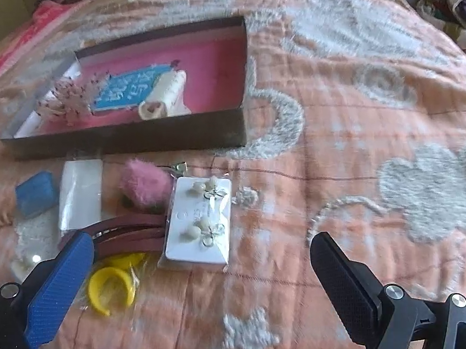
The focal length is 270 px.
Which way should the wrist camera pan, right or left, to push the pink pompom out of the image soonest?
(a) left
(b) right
(b)
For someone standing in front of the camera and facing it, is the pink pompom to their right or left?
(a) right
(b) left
(a)
